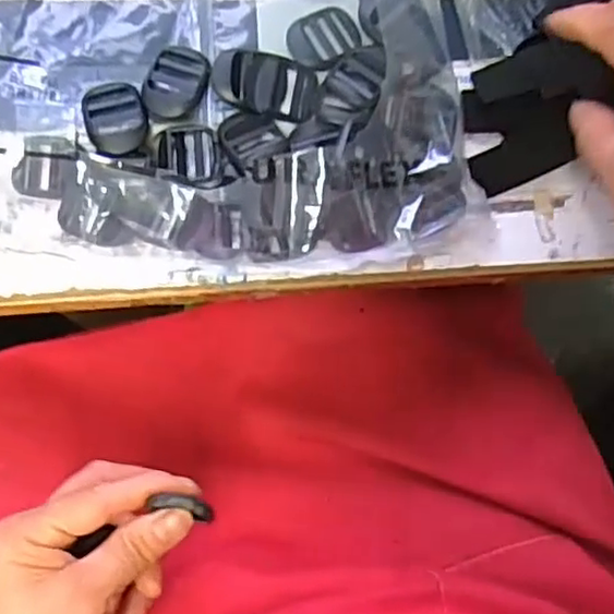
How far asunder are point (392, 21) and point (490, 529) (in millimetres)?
284

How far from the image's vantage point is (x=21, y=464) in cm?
39.8

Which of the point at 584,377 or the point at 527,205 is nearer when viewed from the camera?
the point at 527,205

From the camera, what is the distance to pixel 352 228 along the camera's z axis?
35.9 centimetres

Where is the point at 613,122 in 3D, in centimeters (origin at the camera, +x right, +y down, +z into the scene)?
(13.6, -8.2, 33.6)

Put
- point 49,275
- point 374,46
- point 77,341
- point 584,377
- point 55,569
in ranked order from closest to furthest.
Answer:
point 55,569
point 49,275
point 374,46
point 77,341
point 584,377

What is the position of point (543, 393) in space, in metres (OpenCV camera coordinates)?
(0.145, 0.054, 0.444)

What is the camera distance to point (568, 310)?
0.937m

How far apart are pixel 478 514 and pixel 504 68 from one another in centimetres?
24.6

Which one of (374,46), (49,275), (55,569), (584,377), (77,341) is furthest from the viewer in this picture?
(584,377)

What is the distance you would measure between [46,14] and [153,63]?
0.063 m

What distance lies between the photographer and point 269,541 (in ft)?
1.390

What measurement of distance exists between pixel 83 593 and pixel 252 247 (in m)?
0.180

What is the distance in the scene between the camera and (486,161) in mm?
389

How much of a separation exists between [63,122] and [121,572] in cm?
22.5

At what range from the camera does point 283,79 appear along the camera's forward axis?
1.250 ft

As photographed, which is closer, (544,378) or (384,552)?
(384,552)

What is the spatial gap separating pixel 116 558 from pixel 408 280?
202mm

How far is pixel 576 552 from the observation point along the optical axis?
0.382 m

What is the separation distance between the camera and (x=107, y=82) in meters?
0.371

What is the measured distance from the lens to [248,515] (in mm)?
435

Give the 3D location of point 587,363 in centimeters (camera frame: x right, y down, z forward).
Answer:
(35.3, 7.3, 92.3)

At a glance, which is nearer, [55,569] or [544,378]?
[55,569]
